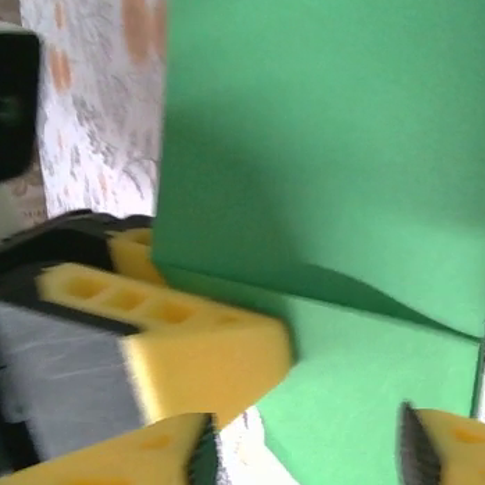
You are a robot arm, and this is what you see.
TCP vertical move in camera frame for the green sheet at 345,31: Up.
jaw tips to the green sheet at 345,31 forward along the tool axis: 5.7 centimeters.
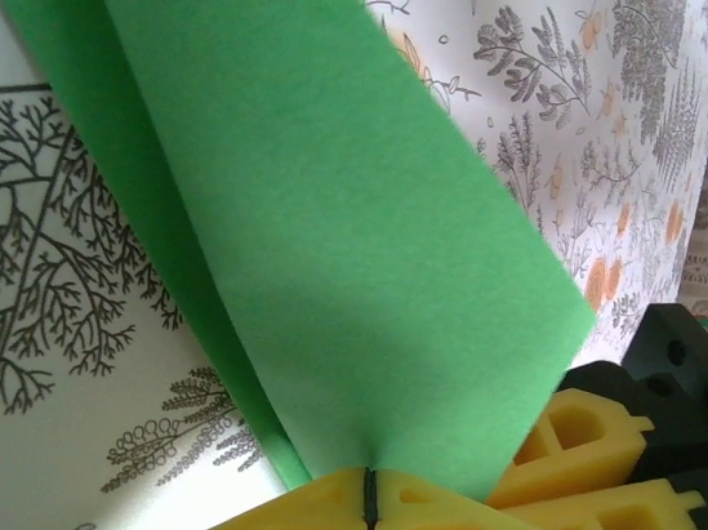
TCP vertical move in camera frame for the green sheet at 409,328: Up.
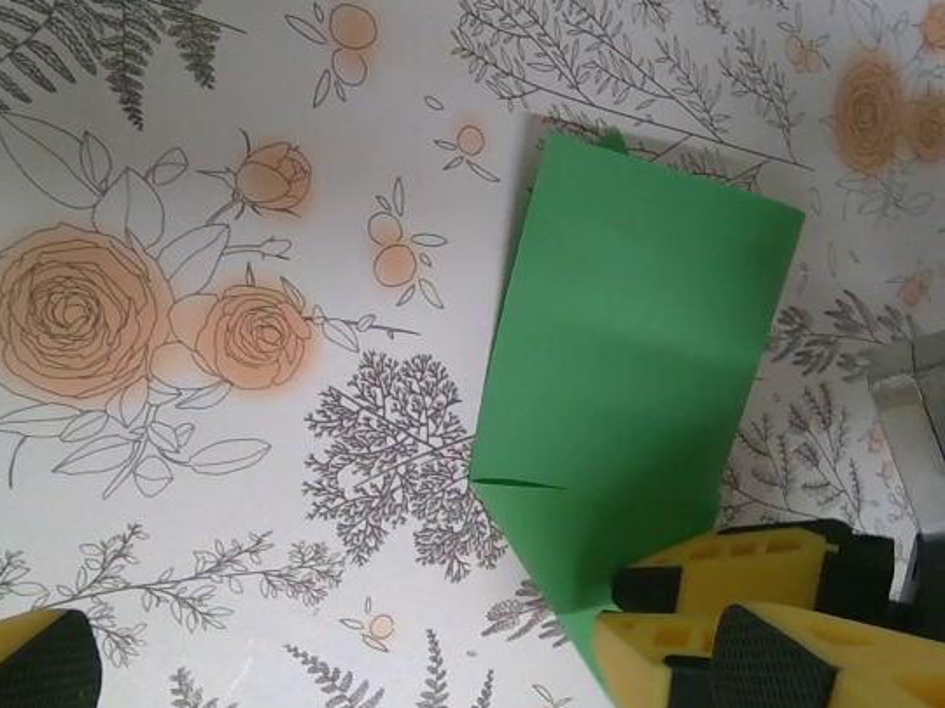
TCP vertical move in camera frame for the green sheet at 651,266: Up.
